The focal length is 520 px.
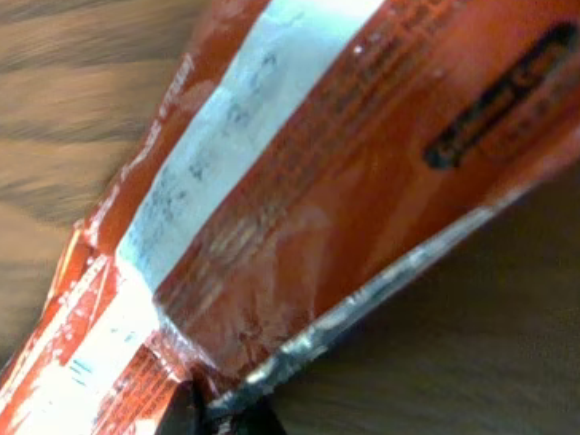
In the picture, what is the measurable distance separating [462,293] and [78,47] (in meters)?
0.079

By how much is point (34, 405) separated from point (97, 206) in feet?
0.157

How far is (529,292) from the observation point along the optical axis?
0.076m

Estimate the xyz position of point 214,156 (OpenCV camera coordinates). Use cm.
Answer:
(-1.2, -1.0, 8.2)

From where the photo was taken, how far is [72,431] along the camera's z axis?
0.101m

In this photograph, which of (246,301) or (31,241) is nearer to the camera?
(246,301)

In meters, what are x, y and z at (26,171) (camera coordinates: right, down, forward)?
(-0.057, -0.010, 0.105)

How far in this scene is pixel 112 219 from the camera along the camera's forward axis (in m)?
0.093

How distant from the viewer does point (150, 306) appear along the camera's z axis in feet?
0.292

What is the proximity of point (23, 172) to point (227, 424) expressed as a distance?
0.068 m

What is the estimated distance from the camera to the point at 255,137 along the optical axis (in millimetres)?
79

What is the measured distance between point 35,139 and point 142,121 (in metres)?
0.028

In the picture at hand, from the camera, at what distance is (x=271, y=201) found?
7.9cm

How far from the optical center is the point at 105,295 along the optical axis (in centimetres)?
9.3

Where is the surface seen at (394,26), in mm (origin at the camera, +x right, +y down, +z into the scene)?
(13, -24, 70)

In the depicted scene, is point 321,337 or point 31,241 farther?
point 31,241

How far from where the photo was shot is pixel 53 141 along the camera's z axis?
10.1cm

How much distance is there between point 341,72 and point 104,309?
60mm

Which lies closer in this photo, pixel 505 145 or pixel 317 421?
pixel 505 145

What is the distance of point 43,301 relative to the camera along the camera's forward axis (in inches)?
4.40

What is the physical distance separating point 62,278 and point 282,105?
0.191 ft
